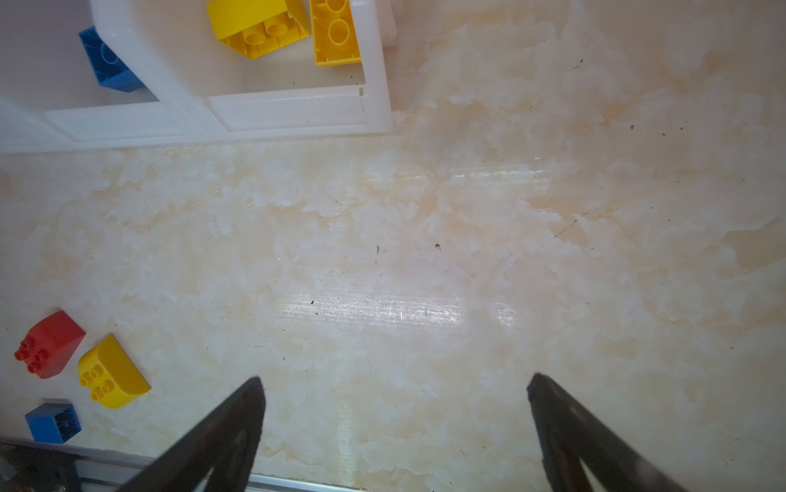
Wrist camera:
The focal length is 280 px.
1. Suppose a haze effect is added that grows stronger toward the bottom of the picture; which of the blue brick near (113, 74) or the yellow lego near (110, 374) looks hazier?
the yellow lego
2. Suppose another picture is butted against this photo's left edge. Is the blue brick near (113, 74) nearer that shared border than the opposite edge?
yes
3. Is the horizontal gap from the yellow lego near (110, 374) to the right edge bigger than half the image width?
yes
